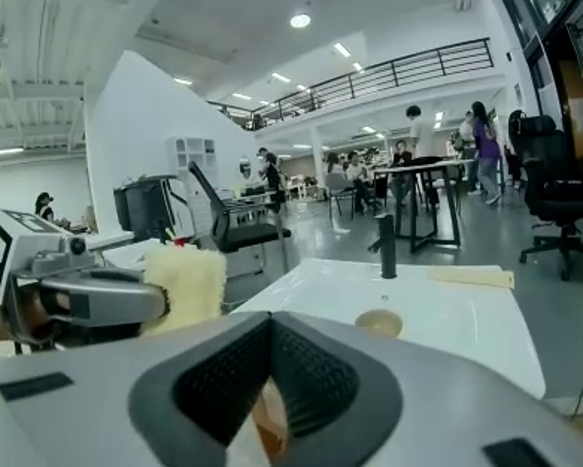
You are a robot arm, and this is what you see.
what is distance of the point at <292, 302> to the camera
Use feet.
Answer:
2.0 ft
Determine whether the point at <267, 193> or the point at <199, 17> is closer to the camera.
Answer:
the point at <267, 193>
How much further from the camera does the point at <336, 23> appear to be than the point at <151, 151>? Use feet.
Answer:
5.2 ft
